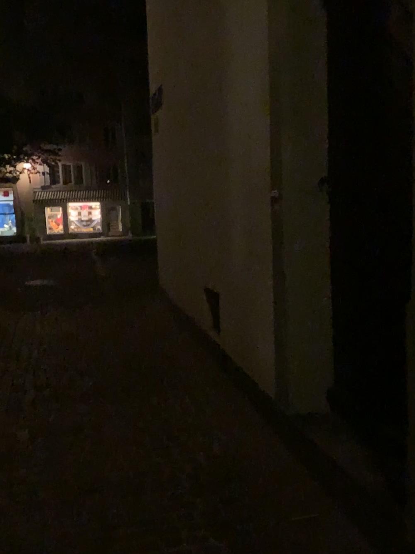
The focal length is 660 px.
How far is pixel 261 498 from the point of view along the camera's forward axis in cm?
311

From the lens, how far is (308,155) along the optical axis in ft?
11.7

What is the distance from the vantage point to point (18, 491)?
3.27 metres

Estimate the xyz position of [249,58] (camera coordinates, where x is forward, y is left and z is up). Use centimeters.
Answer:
(404, -25, 132)

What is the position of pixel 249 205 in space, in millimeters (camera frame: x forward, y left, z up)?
(4318, -269, 465)

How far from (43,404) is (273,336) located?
1.73 meters

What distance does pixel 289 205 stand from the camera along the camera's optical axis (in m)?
3.68

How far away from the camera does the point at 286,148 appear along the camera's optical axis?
3676 millimetres

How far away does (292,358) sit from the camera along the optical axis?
3767 mm

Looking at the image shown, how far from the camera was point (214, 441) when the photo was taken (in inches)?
150

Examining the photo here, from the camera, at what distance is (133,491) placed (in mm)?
3229

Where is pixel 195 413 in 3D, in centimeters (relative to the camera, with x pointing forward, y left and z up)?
(428, 7, -88)

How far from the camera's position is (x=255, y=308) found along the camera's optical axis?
428 cm
